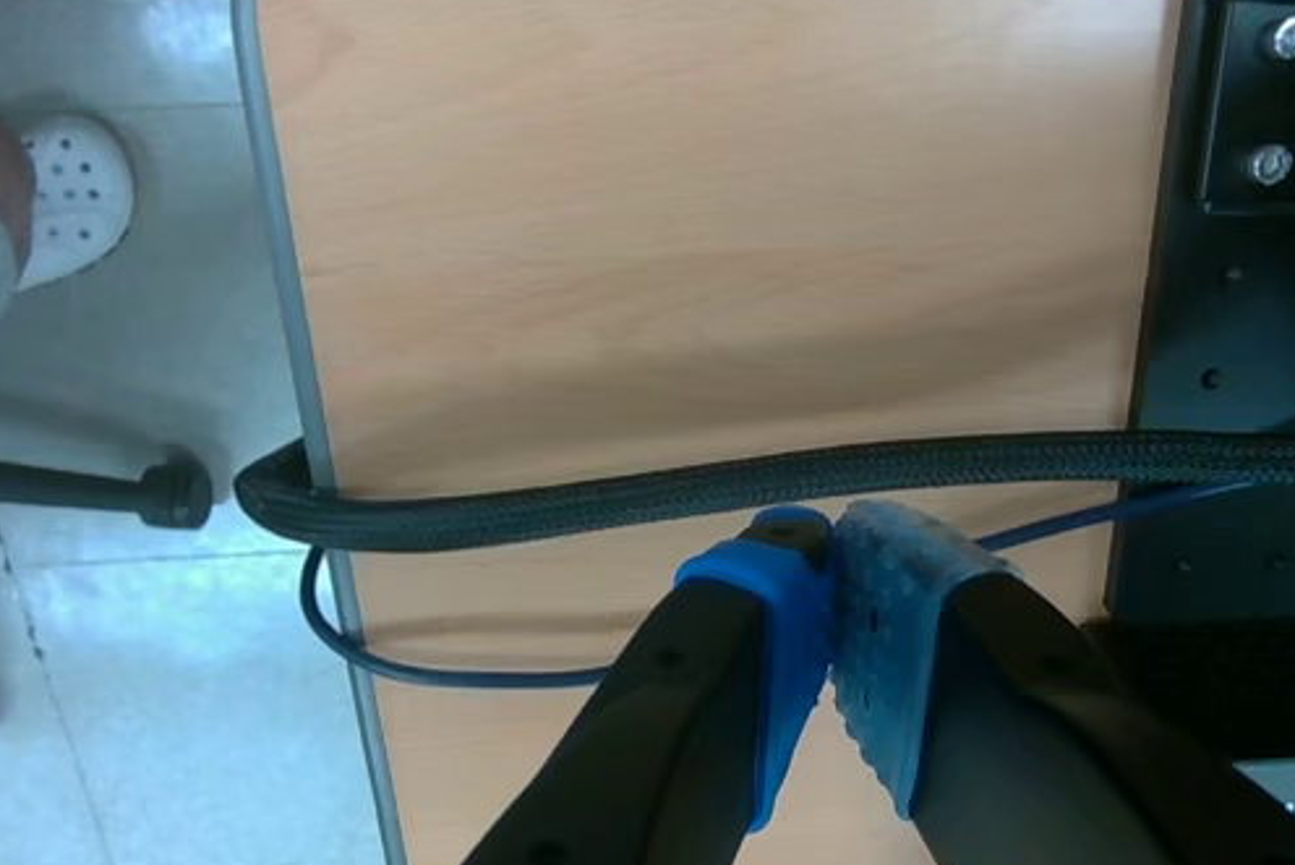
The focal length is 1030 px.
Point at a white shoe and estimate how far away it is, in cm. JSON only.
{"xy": [84, 179], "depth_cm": 85.9}
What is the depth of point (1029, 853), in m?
0.086
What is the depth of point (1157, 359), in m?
0.291
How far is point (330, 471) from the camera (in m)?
0.297
